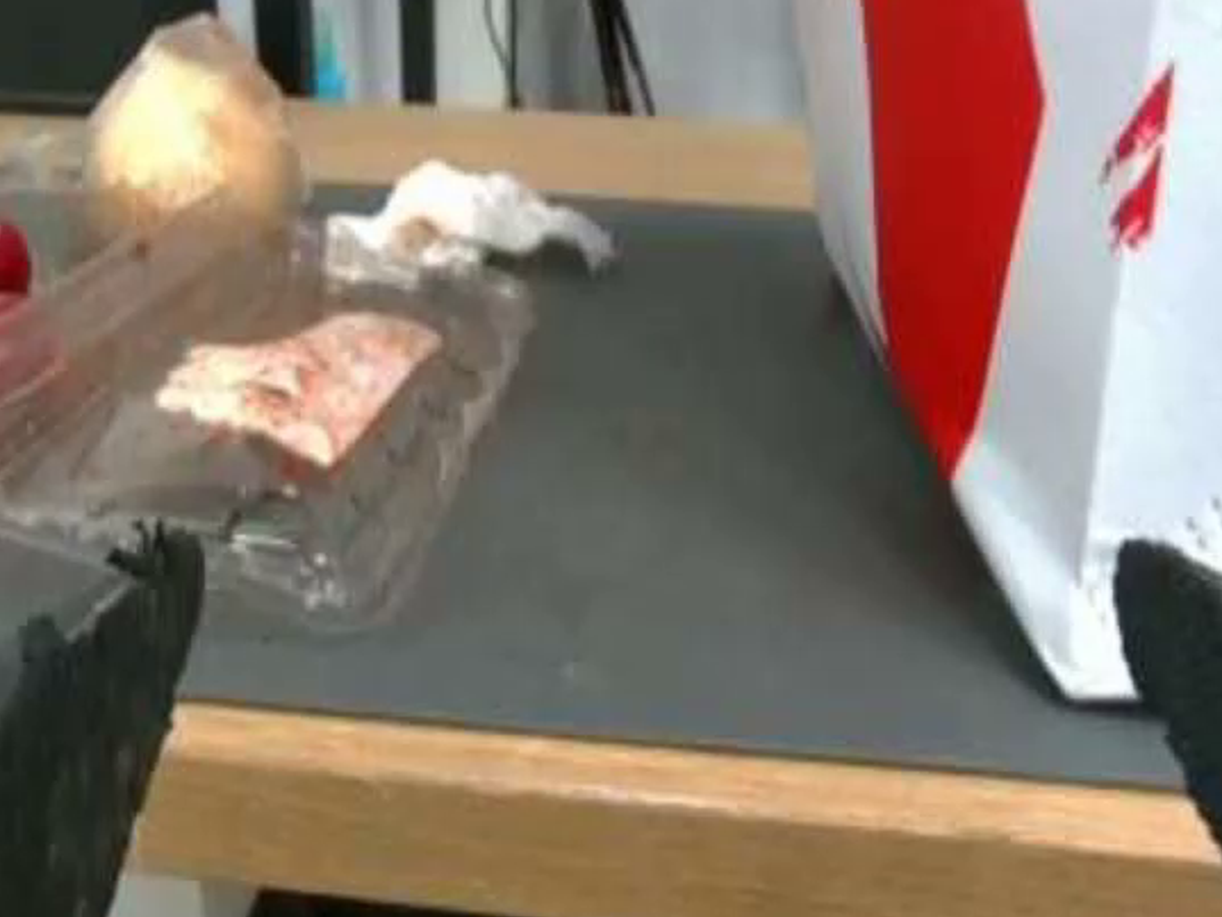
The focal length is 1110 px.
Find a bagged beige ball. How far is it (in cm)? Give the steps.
Pixel: (190, 124)
Edge pixels: (89, 126), (284, 123)
Size in the image = √((284 − 89)² + (126 − 123)²) = 195 px
True size ≈ 7.5 cm
Depth = focal length × true size ÷ size in the image = 1110 × 7.5 ÷ 195 = 42.7 cm
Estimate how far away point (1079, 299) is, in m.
0.207
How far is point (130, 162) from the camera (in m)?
0.430
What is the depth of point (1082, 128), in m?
0.202
